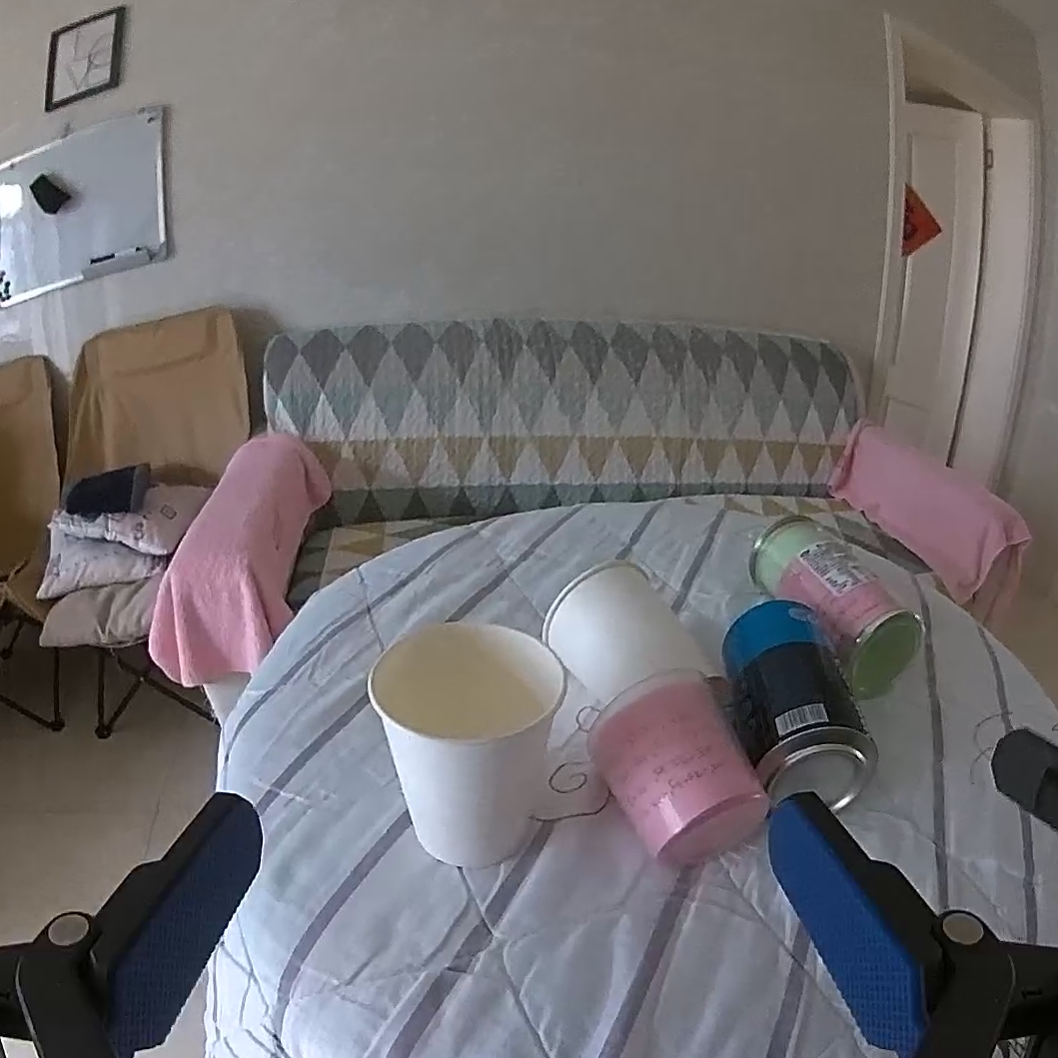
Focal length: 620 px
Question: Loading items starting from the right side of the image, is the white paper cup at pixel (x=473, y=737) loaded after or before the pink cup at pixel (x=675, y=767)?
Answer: after

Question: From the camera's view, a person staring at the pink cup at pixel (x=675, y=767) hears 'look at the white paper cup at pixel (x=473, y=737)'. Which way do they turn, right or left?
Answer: left

